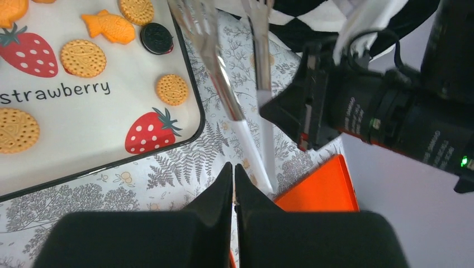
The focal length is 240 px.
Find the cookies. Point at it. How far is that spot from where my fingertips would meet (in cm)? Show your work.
Where the fingertips would meet: pixel (234, 166), depth ≈ 14.9 cm
Cookies: pixel (83, 57), depth ≈ 29.3 cm
Forward = object depth - fingertip depth = 29.3 - 14.9 = 14.4 cm
Right of the fingertips ≈ -18.9 cm
Down from the fingertips ≈ -11.6 cm
Total distance = sqrt(forward^2 + right^2 + down^2) = sqrt(14.4^2 + (-18.9)^2 + (-11.6)^2) = 26.4 cm
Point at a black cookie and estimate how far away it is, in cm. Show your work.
Location: (156, 37)
Edges: (155, 23), (157, 55)
Size in the image = sqrt((157 - 155)^2 + (55 - 23)^2) = 32 px
Real size ≈ 4.8 cm
Depth = focal length * real size / size in the image = 240 * 4.8 / 32 = 36.0 cm
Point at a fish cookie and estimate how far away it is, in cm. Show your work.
Location: (109, 26)
Edges: (105, 37), (111, 14)
Size in the image = sqrt((111 - 105)^2 + (37 - 14)^2) = 24 px
Real size ≈ 3.2 cm
Depth = focal length * real size / size in the image = 240 * 3.2 / 24 = 32.0 cm
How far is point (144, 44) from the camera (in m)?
0.346
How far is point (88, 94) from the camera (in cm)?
30.2
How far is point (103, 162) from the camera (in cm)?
30.4
